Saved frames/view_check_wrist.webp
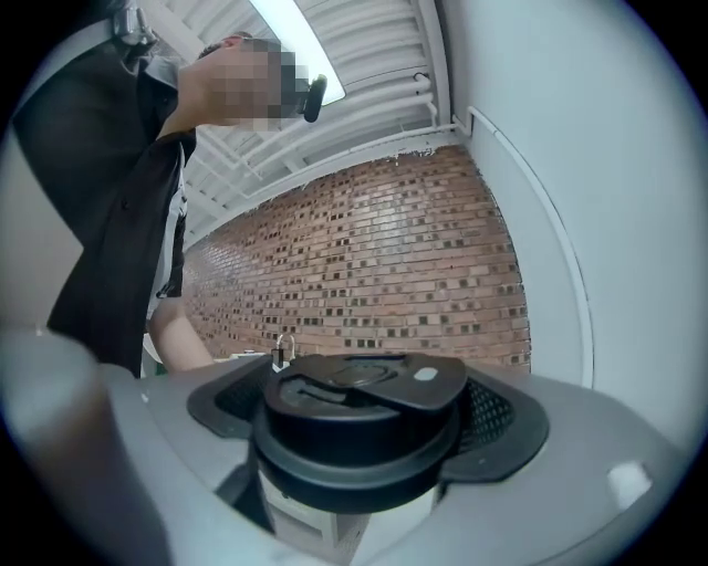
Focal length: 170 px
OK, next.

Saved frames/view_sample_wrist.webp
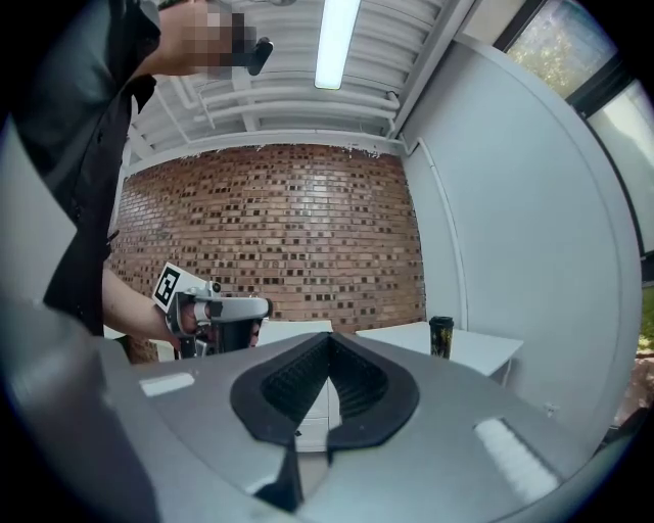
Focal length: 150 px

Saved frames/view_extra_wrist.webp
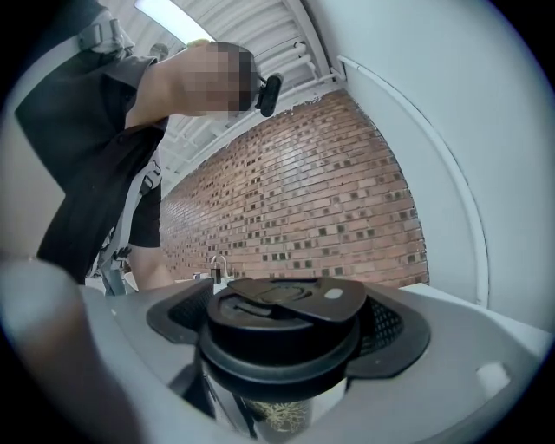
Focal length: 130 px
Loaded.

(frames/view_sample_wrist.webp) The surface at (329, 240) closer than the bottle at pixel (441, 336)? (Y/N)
N
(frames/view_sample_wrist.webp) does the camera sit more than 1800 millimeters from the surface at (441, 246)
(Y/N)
N
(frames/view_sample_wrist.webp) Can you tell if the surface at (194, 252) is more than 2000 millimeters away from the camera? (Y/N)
N
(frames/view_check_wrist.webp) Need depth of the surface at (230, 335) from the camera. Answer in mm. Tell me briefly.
I'd say 1333 millimeters.
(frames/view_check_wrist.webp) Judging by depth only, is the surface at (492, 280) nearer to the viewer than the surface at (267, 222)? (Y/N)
Y
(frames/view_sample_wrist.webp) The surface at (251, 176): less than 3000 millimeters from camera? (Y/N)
Y
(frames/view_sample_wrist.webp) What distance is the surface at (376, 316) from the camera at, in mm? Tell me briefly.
It's roughly 1108 millimeters from the lens.
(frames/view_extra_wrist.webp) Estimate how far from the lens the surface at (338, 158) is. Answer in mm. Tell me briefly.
Roughly 811 millimeters.
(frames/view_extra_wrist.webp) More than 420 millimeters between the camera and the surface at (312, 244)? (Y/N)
Y
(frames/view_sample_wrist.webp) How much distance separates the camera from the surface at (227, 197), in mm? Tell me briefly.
The depth is 1150 millimeters.
